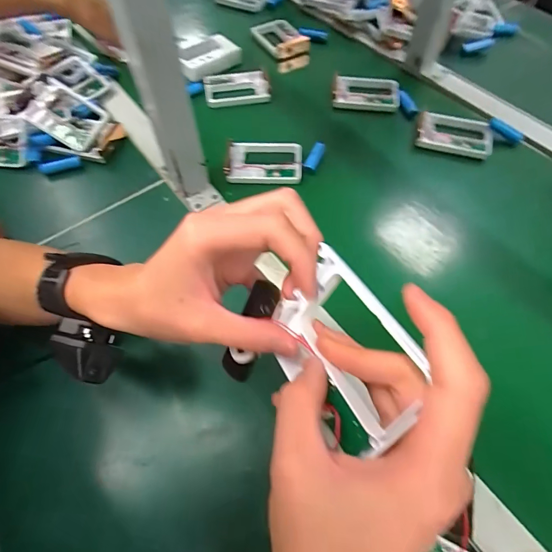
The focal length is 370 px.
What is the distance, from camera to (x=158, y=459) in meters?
0.330

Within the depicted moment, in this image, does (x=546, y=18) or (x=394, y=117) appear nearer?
(x=394, y=117)

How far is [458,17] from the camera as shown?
1.964ft

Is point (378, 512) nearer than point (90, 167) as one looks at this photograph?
Yes

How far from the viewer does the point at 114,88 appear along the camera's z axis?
587 millimetres

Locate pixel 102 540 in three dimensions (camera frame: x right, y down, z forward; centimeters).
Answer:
(-13.8, 21.1, 29.5)

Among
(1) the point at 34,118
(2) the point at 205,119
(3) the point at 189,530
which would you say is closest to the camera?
(3) the point at 189,530

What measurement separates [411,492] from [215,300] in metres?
0.124

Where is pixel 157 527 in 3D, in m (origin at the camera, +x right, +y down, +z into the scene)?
(-0.096, 0.205, 0.300)

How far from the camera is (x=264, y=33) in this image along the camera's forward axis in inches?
27.11

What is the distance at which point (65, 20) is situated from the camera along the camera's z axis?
65.5 centimetres

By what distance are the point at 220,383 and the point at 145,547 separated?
141mm

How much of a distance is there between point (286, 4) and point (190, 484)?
0.854 meters

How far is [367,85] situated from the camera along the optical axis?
595 mm

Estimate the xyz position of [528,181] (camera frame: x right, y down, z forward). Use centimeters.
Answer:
(32.8, -12.4, 48.1)

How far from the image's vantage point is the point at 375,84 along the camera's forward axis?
1.939 ft

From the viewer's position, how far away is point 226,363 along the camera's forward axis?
0.739 ft

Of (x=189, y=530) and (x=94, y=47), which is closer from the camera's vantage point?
(x=189, y=530)

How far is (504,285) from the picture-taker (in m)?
0.456

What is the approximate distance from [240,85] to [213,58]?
0.088 m

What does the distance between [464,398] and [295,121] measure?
0.590 m

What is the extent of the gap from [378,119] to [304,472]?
56.3 centimetres

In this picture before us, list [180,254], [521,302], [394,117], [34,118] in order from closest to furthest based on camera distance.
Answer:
[180,254] < [521,302] < [34,118] < [394,117]
